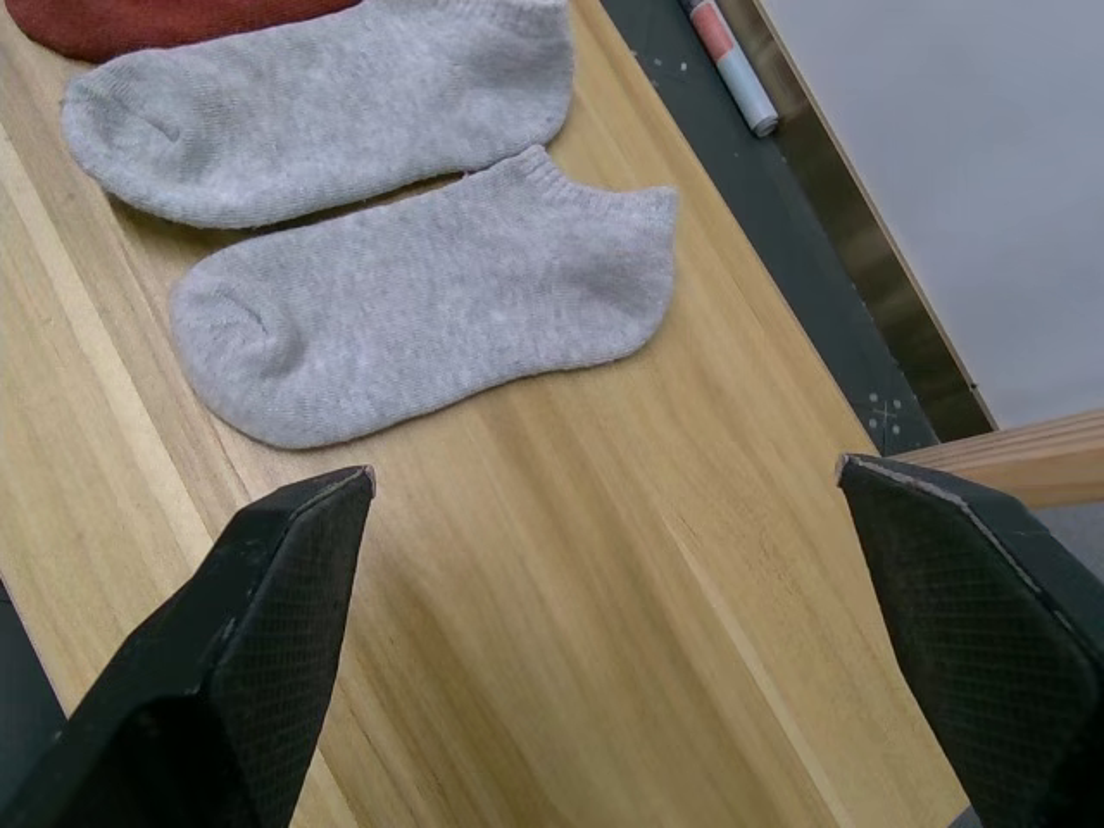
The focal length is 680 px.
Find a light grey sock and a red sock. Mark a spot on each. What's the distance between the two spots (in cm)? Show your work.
Light grey sock: pixel (285, 121), depth ≈ 20.9 cm
Red sock: pixel (87, 30), depth ≈ 21.0 cm
Offset in the image plane ≈ 7.0 cm
Depth offset = 21.0 − 20.9 = 0.1 cm
Distance = √(offset in the image plane² + depth offset²) = √(7.0² + 0.1²) = 7.0 cm
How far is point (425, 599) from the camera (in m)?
0.189
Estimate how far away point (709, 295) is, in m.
0.243
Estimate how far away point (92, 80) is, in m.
0.194
